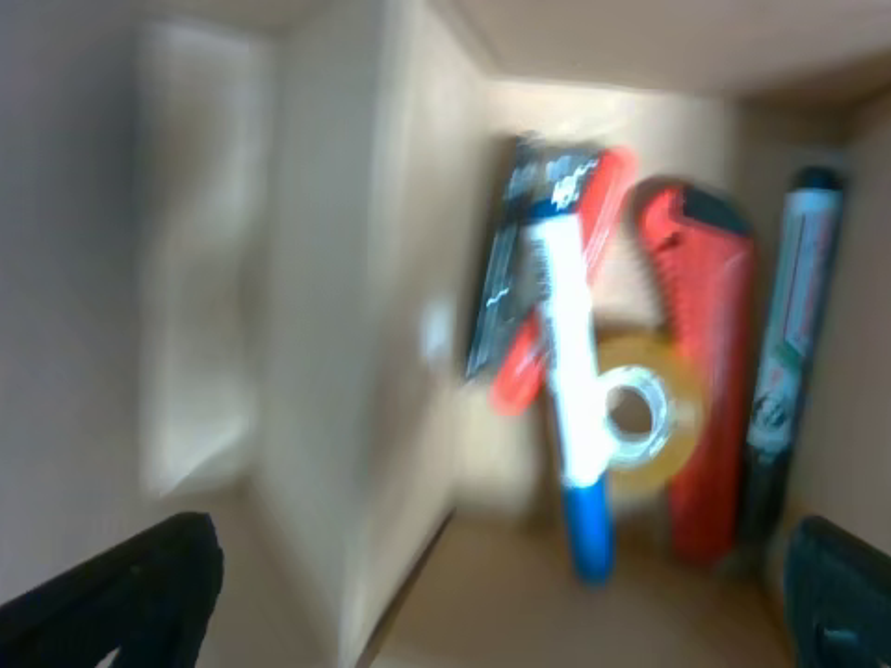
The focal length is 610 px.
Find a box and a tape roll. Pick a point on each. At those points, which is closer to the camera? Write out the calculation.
Box: pixel (357, 99), depth: about 16.2 cm
Tape roll: pixel (654, 386), depth: about 22.6 cm
Compare the depths: 16.2 < 22.6
Closer to the camera: box
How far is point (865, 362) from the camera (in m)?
0.181
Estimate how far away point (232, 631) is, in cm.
19.0
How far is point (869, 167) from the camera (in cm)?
19.5
